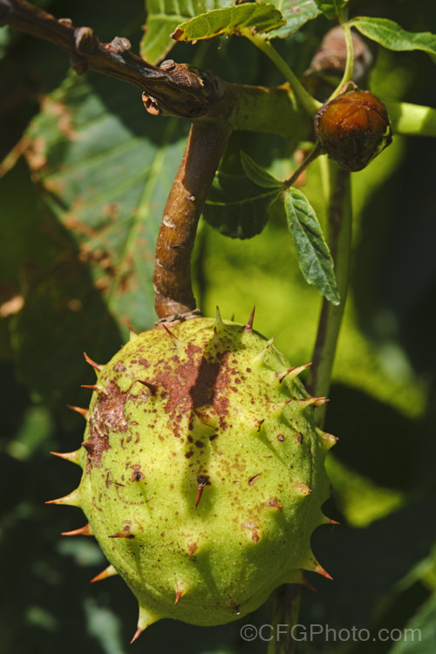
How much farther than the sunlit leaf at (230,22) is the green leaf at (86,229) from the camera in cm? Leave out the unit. 7
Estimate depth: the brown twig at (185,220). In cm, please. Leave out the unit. 19
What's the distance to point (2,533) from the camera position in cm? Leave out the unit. 29
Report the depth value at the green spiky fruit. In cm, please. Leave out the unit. 17
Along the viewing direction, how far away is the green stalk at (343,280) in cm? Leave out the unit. 21
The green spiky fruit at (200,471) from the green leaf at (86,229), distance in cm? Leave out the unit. 9
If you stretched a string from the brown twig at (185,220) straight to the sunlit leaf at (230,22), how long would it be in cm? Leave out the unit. 3
